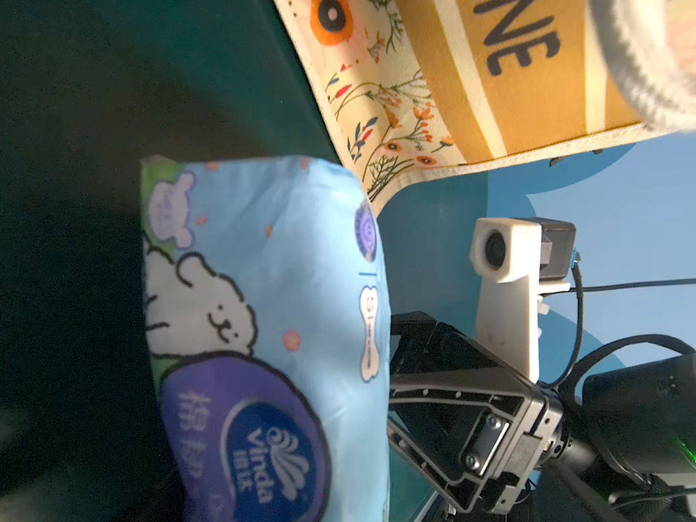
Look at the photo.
Checking: how far is the spot at 316,15 from my camera right now?

~17.6 cm

please estimate depth for the spot at 627,516

~18.5 cm

How much distance lies between the spot at 7,250 and the spot at 452,170, point to point?

~22.3 cm

How far are the spot at 627,516 and the spot at 217,187 from each other?

~26.3 cm

